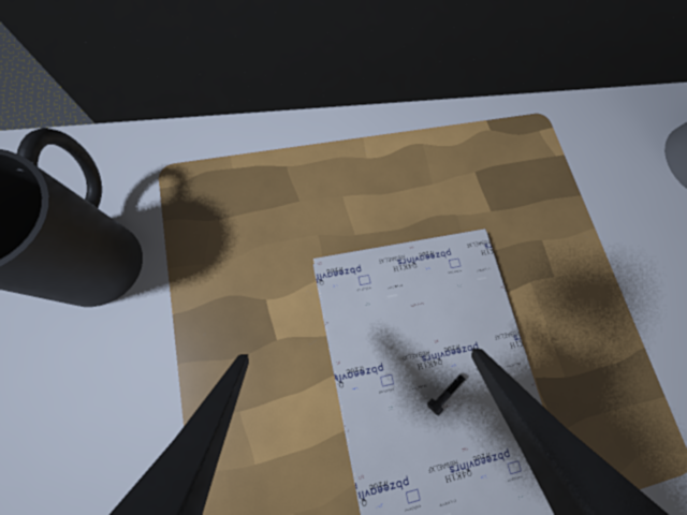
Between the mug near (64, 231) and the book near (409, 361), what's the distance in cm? 23.3cm
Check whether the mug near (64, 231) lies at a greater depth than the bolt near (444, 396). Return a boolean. False
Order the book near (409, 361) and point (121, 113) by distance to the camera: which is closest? The book near (409, 361)
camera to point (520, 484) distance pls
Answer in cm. 24.9cm
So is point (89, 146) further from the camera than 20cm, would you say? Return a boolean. True
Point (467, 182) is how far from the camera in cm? 33.0cm
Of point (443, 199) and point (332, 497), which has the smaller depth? Point (332, 497)
